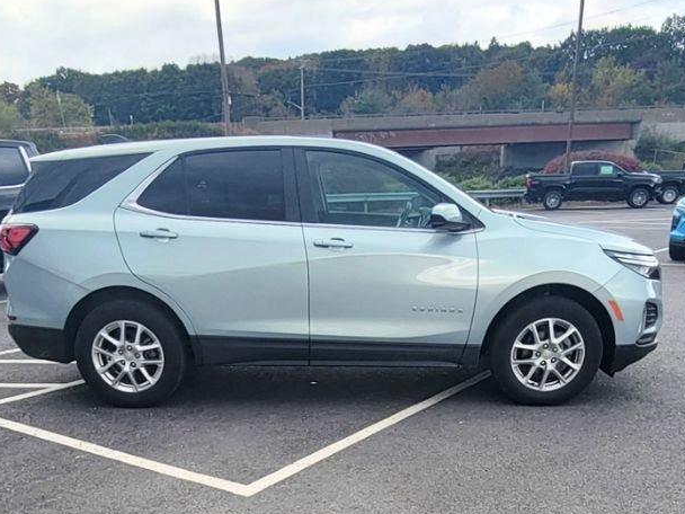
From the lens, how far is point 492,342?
4.32m

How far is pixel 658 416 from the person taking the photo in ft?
13.8

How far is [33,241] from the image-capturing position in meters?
4.33

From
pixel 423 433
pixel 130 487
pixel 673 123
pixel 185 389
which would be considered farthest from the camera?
pixel 673 123

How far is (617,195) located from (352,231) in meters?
23.0

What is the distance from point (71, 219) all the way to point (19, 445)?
1.49 meters

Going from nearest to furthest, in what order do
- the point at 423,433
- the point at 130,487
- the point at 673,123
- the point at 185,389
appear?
1. the point at 130,487
2. the point at 423,433
3. the point at 185,389
4. the point at 673,123

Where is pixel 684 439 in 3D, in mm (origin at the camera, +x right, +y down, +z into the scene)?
(2059, 1095, 3860)

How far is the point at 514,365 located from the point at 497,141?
202ft

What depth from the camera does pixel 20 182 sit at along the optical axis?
8.40m

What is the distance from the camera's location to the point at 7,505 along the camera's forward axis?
3161 millimetres

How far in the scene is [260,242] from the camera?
13.8ft

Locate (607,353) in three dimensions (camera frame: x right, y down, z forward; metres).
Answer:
(1.82, 0.66, 4.40)

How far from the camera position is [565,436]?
3.90m

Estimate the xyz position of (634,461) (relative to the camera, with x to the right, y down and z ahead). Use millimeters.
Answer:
(1632, 1142, 3577)

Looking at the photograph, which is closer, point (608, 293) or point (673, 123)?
point (608, 293)

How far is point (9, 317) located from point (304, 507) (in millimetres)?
2661

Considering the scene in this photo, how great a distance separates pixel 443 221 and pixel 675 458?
192 centimetres

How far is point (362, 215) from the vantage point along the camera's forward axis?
433 centimetres

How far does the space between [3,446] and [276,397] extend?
69.6 inches

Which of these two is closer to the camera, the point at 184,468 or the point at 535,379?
the point at 184,468

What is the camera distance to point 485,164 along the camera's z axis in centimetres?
7219

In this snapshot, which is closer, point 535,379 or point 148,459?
point 148,459
